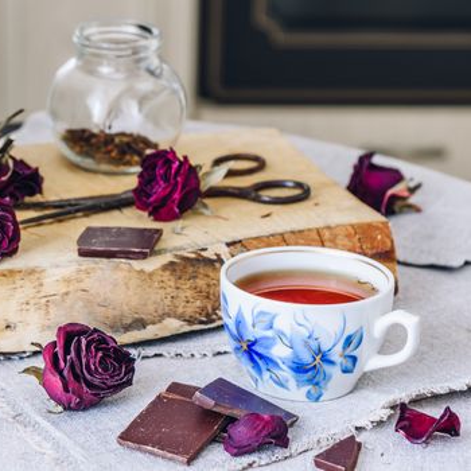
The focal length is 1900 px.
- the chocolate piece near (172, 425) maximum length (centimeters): 5.4
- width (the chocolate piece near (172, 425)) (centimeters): 3.7
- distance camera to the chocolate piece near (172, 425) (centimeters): 93.6
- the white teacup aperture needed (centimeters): 10.0
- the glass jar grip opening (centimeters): 8.6
